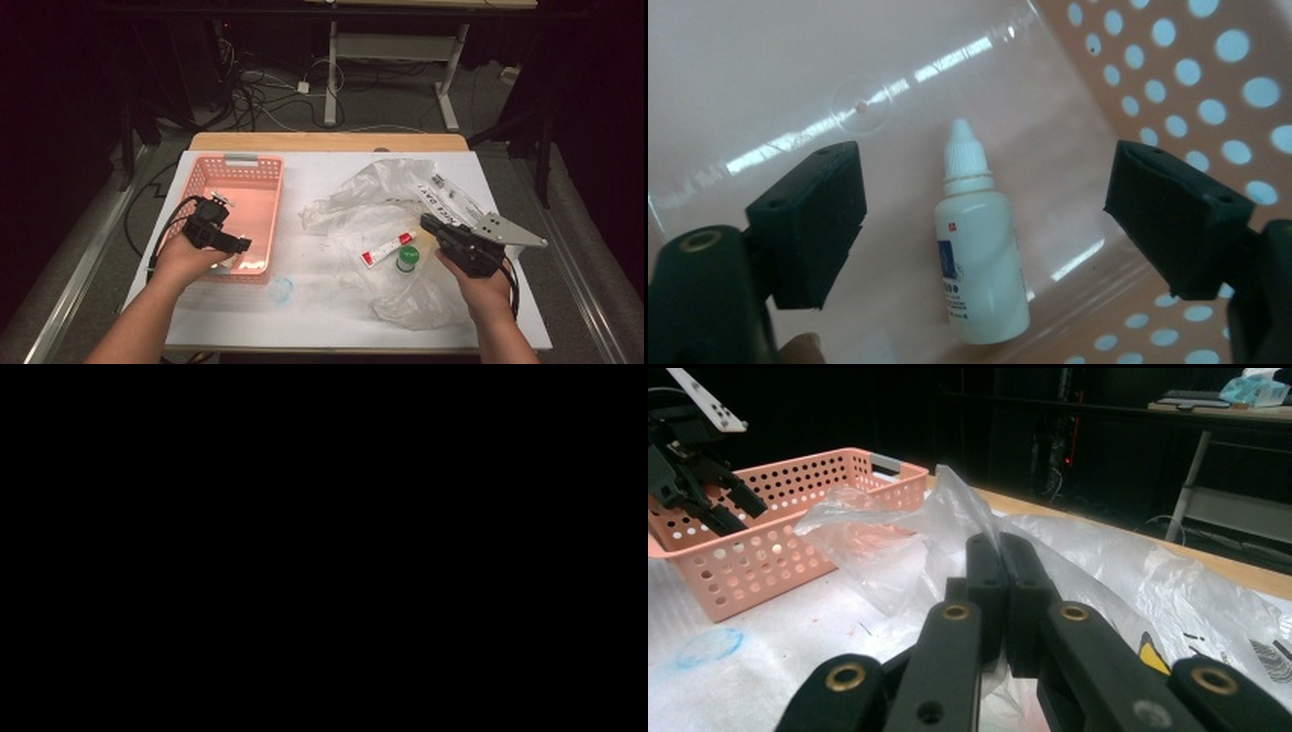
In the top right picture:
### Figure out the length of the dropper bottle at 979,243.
~3.3 inches

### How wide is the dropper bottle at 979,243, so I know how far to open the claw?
~1.1 inches

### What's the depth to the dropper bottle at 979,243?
~4.7 inches

